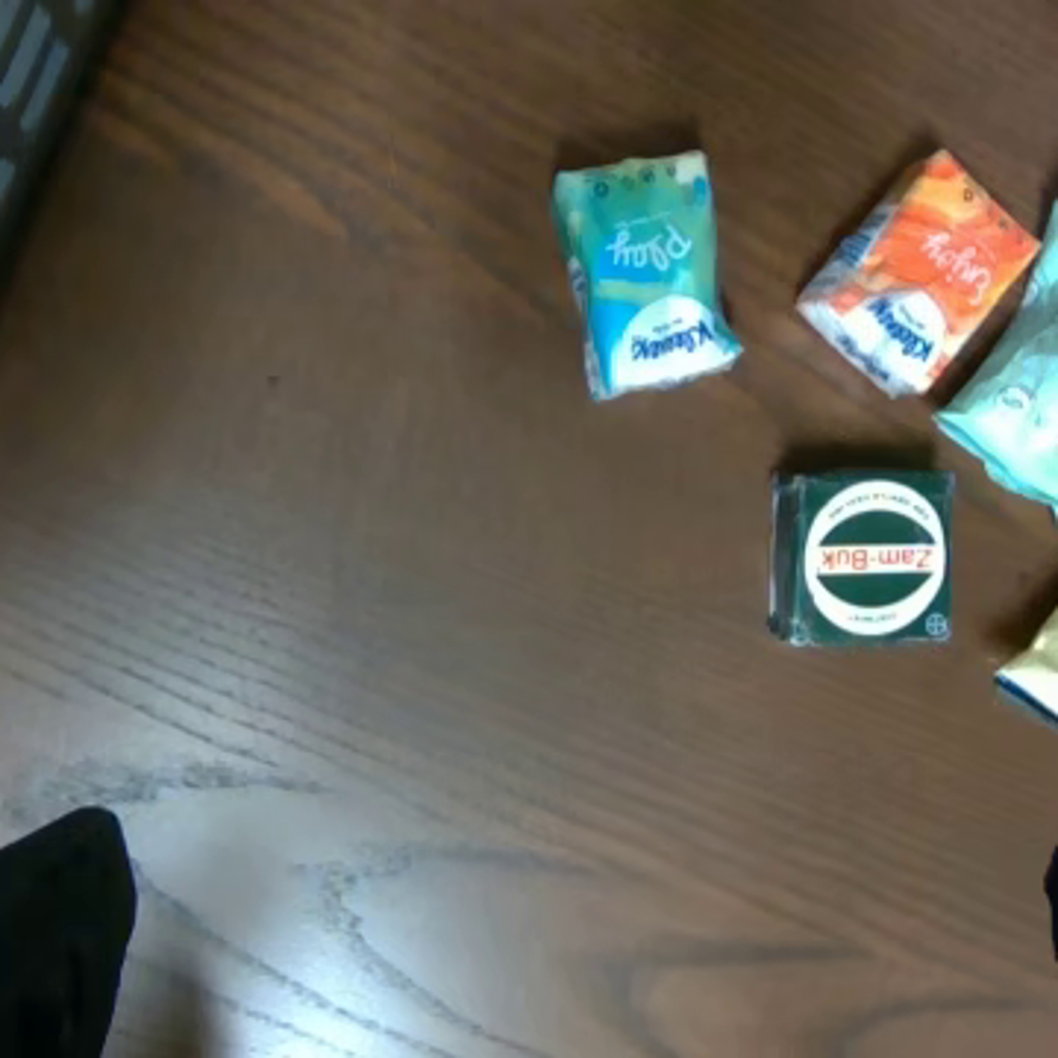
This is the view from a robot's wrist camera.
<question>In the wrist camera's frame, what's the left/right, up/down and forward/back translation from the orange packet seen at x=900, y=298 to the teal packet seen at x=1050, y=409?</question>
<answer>2.2in to the right, then 1.5in down, then 0.4in forward</answer>
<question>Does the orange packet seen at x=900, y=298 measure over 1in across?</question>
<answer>yes</answer>
